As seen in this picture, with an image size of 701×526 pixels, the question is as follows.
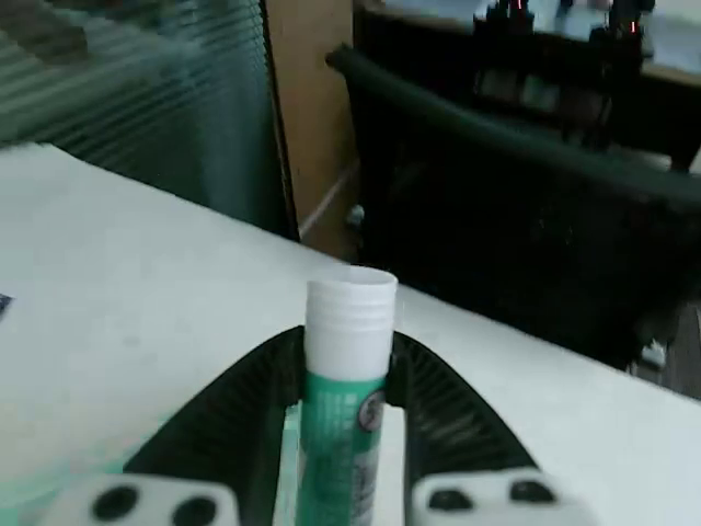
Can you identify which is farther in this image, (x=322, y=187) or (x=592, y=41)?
(x=322, y=187)

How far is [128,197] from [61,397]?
308mm

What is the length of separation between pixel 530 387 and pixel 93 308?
46.7 centimetres

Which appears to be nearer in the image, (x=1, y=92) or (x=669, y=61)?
(x=1, y=92)

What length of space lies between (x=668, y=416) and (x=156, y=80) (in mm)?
997

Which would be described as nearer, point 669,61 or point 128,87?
point 128,87

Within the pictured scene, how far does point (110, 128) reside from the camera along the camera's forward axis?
90.3cm

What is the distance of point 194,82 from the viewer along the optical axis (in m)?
1.063

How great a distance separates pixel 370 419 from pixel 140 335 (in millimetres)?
444

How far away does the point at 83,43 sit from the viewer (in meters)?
0.809

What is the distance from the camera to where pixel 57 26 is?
76.0 centimetres

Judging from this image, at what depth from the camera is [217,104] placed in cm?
114.8

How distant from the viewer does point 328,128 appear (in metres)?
1.543

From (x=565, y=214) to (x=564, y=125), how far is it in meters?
0.937

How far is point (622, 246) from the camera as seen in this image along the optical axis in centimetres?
55.8

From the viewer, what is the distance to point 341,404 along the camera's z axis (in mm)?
125

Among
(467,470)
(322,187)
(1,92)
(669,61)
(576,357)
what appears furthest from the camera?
(322,187)

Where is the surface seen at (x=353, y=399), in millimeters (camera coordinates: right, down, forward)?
(-2, 35, 125)

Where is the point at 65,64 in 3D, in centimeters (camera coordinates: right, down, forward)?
(-47.3, -31.9, 79.1)

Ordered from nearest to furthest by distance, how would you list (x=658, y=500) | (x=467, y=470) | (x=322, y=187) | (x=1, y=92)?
(x=467, y=470)
(x=658, y=500)
(x=1, y=92)
(x=322, y=187)

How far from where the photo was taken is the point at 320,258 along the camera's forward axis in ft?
2.049

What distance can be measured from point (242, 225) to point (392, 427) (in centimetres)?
33.8

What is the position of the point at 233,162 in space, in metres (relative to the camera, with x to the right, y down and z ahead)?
(-0.325, -0.258, 1.268)
